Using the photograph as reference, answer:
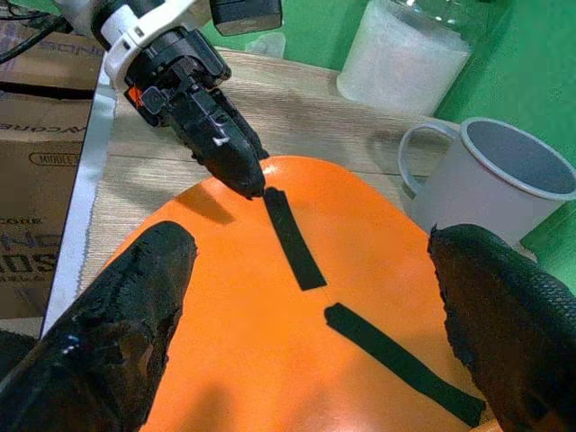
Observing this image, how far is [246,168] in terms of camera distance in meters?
0.202

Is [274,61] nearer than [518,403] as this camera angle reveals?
No

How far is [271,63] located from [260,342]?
1.015 feet

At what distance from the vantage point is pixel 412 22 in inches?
12.48

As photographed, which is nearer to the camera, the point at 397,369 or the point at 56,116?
the point at 397,369

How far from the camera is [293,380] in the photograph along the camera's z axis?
0.567ft

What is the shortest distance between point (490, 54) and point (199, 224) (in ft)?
1.053

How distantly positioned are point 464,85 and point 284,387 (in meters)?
0.345

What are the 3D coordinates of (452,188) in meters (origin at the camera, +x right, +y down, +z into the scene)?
(0.106, -0.016, 0.232)

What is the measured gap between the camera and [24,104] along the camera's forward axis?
512 millimetres

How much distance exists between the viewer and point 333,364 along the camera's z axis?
182mm

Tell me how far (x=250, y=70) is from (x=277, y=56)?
2.24 inches

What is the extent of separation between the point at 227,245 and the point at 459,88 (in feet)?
1.015

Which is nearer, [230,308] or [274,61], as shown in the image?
[230,308]

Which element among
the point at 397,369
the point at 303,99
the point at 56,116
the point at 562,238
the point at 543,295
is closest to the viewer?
the point at 543,295

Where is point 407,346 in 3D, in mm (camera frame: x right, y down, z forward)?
(65, 72, 195)

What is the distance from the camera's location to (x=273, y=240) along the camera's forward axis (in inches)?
8.73

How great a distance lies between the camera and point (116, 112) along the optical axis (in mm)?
265

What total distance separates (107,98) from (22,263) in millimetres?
499

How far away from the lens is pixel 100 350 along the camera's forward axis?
0.186ft

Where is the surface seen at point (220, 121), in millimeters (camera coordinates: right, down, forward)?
(-36, -49, 194)

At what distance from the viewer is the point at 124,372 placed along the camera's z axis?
0.202ft

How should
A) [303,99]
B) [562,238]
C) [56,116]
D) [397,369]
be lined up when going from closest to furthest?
[397,369]
[562,238]
[303,99]
[56,116]
